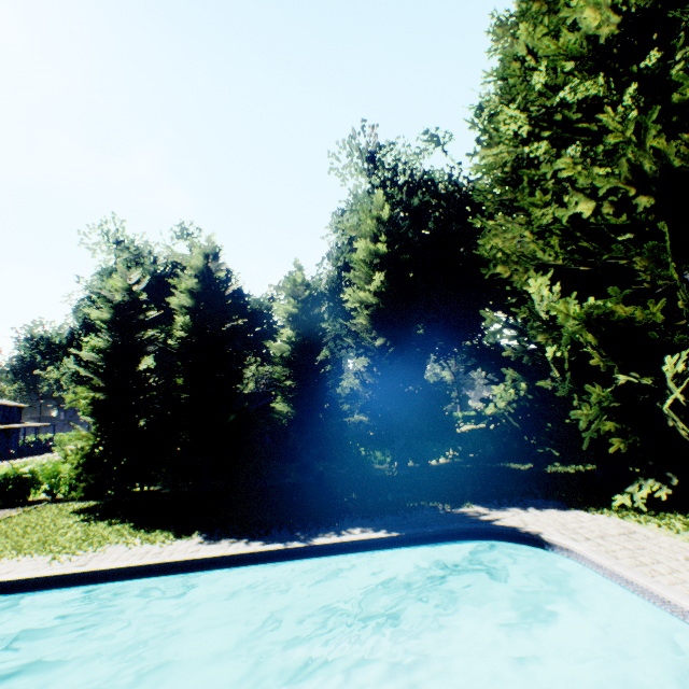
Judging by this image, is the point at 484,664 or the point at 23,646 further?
the point at 23,646

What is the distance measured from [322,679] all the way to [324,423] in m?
9.87

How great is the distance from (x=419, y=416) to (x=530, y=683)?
11.8m

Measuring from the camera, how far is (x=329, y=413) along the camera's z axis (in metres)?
18.9

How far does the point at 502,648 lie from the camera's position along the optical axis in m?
8.22

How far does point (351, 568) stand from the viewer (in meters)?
10.0

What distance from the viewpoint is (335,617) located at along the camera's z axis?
32.0 feet

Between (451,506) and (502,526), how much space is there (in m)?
2.46

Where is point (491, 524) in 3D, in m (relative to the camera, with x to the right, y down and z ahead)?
(4.48, 5.50, 10.50)

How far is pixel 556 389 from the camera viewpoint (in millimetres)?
13680

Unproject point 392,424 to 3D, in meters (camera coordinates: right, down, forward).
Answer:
(2.41, 4.04, 17.36)

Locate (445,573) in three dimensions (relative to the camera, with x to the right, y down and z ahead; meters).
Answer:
(3.00, 6.83, 10.28)

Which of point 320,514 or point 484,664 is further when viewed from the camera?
point 320,514

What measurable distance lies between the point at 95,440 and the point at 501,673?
19.7 m

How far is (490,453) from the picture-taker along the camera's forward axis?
23.1 metres

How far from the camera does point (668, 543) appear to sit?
8.57 meters

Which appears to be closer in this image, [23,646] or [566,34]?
[23,646]

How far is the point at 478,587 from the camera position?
10.2 meters

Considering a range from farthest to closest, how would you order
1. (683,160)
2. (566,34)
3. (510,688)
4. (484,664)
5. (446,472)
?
(446,472)
(566,34)
(683,160)
(484,664)
(510,688)

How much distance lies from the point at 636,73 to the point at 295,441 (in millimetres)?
20151

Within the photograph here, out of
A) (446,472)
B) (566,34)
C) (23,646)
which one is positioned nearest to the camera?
(23,646)

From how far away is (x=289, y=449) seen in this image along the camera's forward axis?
17.2 metres

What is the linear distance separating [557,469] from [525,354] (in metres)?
7.34
